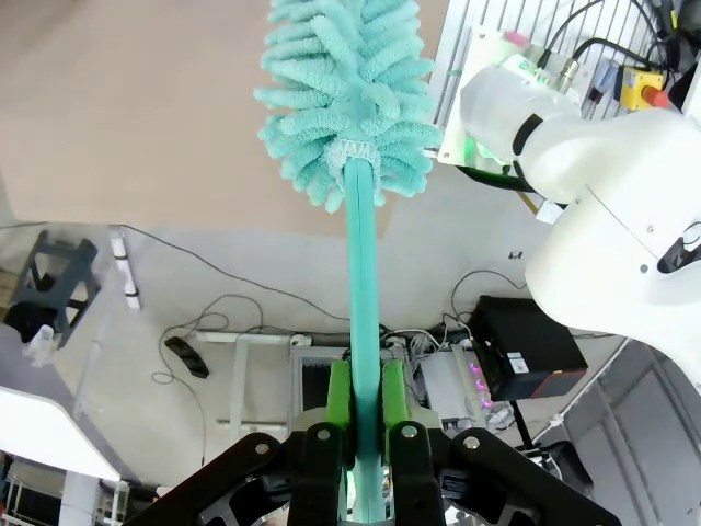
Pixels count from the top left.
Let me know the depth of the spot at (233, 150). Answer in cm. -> I'd say 46 cm.
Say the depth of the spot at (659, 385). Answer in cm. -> I'd estimate 230 cm.
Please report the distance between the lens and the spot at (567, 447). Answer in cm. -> Estimated at 169 cm.
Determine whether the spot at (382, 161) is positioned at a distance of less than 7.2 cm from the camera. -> no
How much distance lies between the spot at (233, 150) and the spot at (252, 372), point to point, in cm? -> The distance is about 193 cm.
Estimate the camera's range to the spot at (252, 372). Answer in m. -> The spot at (252, 372) sits about 2.19 m away.
